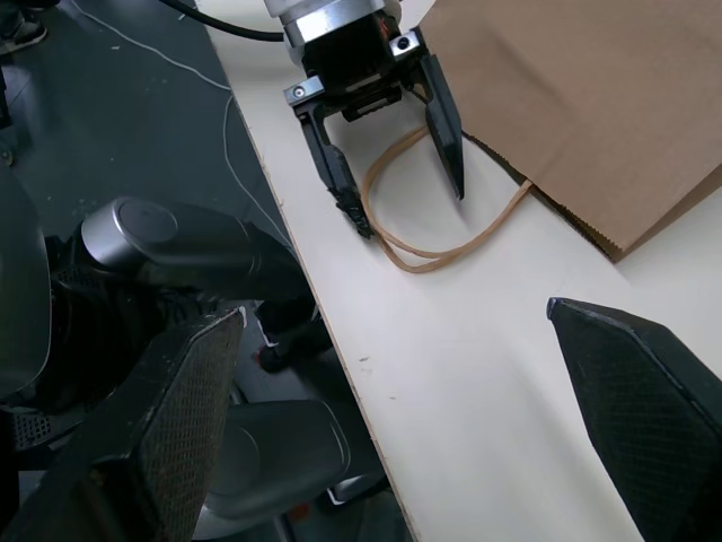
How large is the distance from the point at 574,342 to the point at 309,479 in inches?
13.37

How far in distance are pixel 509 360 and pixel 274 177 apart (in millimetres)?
171

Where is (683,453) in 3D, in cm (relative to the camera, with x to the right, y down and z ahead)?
(4.6, 2.6, 6.2)

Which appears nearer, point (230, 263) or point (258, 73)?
point (258, 73)

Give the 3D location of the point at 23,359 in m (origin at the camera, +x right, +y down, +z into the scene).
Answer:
(-0.208, 0.056, 0.275)

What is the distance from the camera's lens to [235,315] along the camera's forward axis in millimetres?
100

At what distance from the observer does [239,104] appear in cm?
30.6

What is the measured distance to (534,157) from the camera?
242 mm

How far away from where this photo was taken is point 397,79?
234 mm

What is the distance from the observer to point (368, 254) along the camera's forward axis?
0.24 meters

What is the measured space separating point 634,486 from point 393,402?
14.2cm

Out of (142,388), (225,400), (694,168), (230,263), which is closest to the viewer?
(142,388)

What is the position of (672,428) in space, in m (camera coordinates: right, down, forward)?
(0.046, 0.023, 0.064)

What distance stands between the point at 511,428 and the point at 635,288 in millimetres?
94

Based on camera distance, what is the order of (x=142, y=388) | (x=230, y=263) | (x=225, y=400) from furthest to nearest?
(x=230, y=263)
(x=225, y=400)
(x=142, y=388)

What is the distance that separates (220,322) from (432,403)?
0.14 meters

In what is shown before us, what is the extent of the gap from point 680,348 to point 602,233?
0.16m

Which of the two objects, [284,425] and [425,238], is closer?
[425,238]

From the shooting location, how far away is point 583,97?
0.754ft

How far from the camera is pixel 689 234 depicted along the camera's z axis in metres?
0.22

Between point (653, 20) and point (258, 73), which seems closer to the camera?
point (653, 20)

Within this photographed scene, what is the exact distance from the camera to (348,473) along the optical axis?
42.7cm

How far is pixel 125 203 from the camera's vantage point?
1.263 ft
